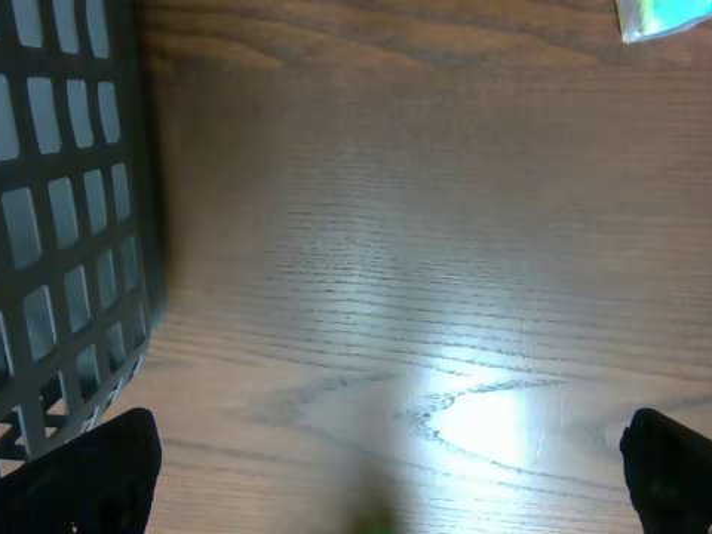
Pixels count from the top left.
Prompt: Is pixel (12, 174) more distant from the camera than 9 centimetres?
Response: yes

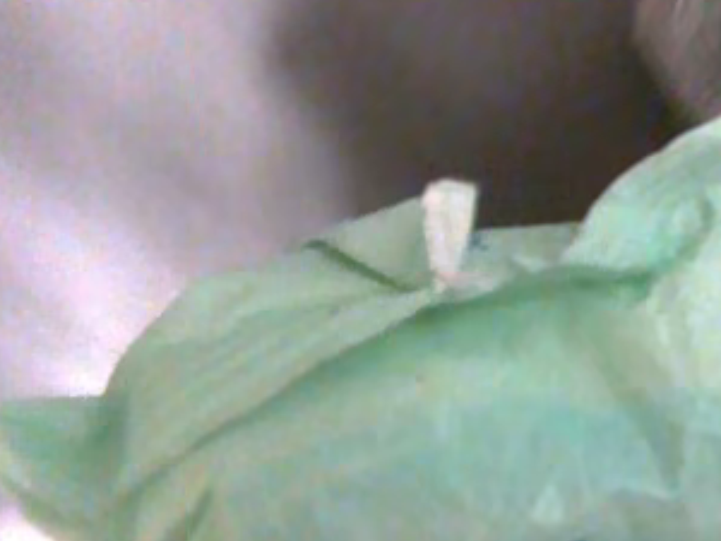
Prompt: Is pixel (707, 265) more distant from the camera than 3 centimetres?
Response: yes

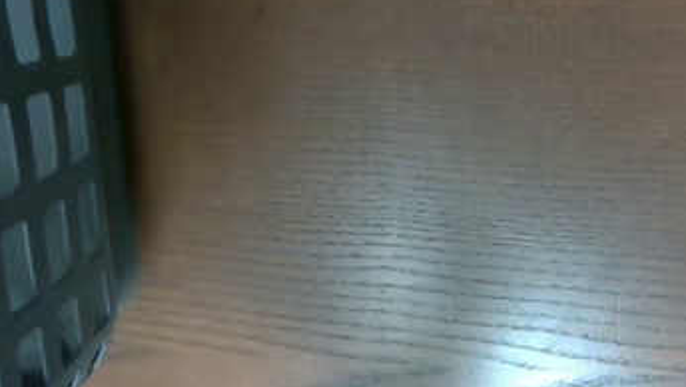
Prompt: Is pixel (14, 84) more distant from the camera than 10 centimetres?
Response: yes

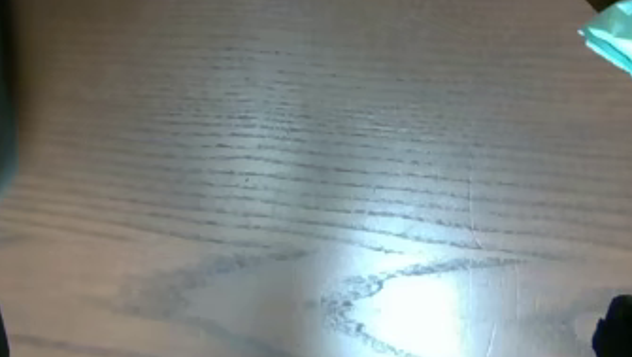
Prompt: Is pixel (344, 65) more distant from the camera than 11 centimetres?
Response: yes

